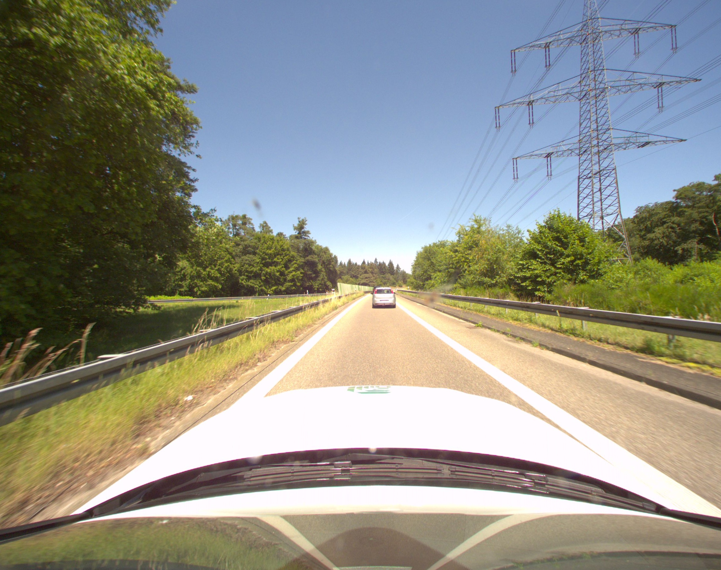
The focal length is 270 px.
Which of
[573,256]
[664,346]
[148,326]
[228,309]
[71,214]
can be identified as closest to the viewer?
[664,346]

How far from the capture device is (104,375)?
309 cm

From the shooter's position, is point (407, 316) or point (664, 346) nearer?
point (664, 346)

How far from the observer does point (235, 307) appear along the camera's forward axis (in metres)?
24.4

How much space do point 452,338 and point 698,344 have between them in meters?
4.59

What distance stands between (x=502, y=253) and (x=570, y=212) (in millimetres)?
7717

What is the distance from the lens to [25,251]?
19.3ft

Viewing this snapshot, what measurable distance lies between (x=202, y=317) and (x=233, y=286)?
4693cm

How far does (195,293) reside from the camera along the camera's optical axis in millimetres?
53833

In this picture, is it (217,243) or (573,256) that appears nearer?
(217,243)

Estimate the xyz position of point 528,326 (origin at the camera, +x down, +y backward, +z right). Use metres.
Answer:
(1.31, -8.37, 5.05)

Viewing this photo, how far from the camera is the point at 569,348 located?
5.80m

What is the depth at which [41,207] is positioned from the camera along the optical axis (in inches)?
205

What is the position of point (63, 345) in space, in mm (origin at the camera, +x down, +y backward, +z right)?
(1388, -6080, -6811)

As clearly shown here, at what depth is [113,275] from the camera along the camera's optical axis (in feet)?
28.5

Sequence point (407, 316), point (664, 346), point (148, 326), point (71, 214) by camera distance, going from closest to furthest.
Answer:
point (664, 346)
point (71, 214)
point (407, 316)
point (148, 326)

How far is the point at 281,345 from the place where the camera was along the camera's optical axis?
23.3 feet

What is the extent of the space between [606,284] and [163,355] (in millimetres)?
15370

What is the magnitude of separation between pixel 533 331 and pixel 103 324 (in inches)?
688

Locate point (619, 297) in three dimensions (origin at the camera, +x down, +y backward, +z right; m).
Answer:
(0.56, -10.49, 9.89)

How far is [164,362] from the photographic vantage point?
388 cm

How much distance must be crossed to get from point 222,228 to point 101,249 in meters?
4.11

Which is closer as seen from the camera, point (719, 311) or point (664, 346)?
point (664, 346)
